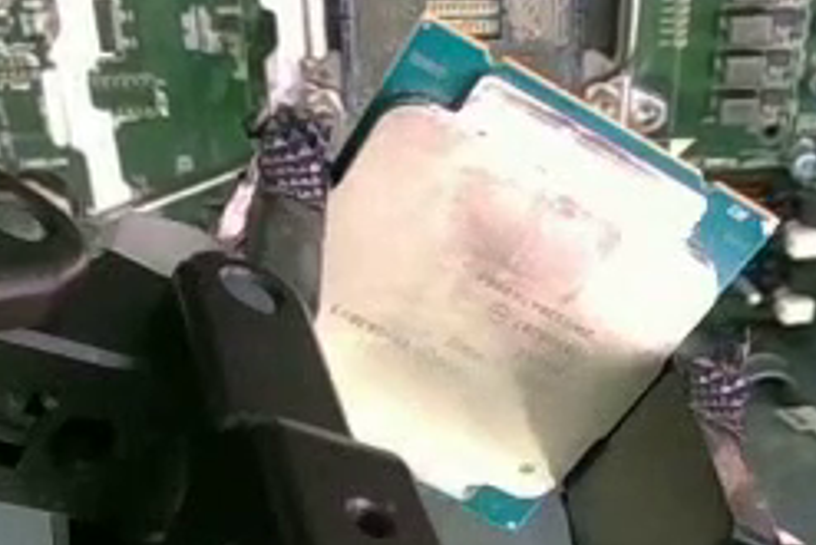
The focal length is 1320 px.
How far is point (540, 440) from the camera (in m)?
0.15
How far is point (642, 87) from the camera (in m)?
0.33
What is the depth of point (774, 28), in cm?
31.6
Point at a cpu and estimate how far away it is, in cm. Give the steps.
Pixel: (520, 292)
Edge pixels: (333, 188), (650, 379)
Apparent span = √((650 - 333)² + (379 - 188)²) = 370 px
Physical span ≈ 4.1 cm
Distance = focal length × physical span / apparent span = 1320 × 4.1 / 370 = 14.6 cm
